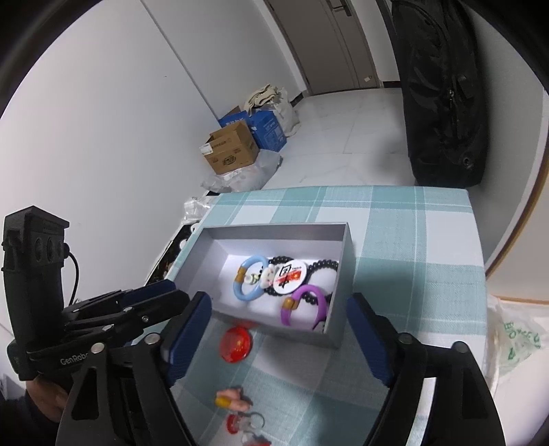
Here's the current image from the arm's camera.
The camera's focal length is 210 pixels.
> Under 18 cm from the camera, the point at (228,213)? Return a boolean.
False
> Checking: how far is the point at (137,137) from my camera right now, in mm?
808
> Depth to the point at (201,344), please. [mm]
222
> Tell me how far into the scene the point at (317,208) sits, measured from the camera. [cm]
29.3
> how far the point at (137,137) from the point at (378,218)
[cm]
113.5
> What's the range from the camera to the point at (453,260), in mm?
162
